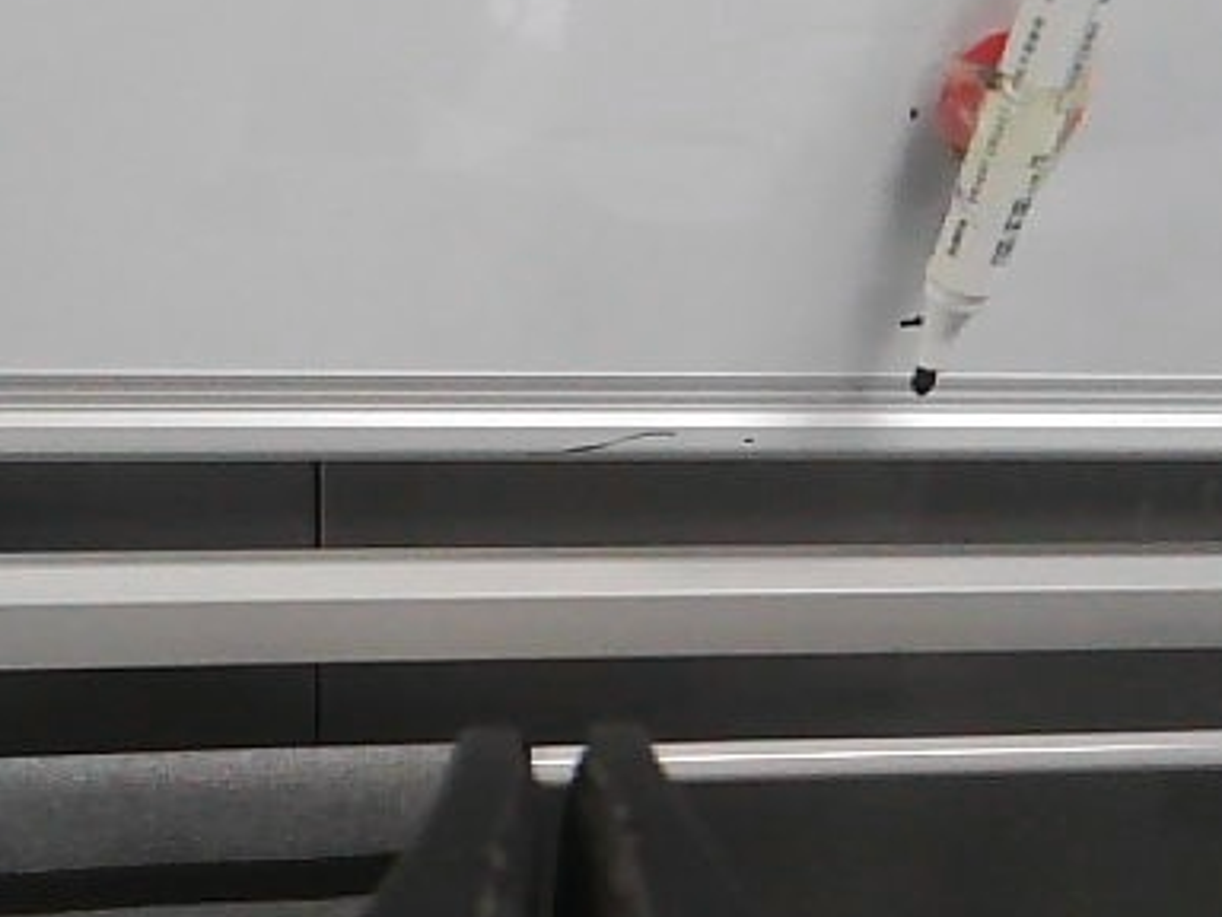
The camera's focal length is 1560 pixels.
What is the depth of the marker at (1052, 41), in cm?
27.3
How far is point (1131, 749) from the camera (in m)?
0.41
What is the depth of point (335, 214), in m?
0.31
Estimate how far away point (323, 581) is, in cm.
35.2
